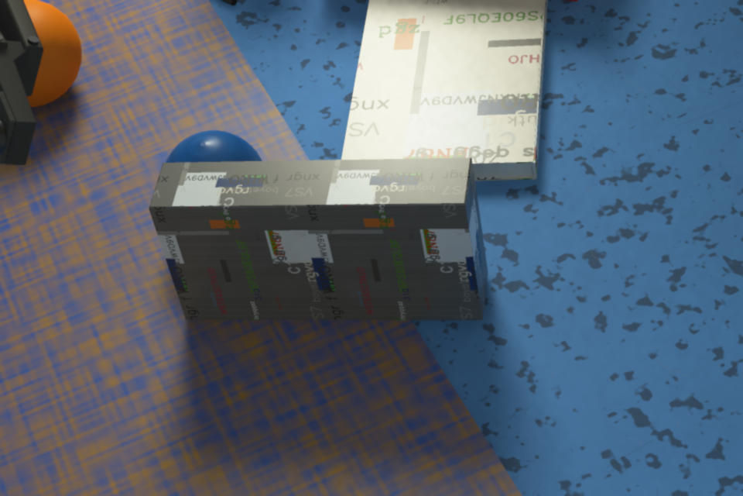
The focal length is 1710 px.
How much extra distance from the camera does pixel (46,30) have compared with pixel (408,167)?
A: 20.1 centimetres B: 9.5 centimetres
A

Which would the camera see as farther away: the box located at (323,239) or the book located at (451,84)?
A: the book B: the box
A

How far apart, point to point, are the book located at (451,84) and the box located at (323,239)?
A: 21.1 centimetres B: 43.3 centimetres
A

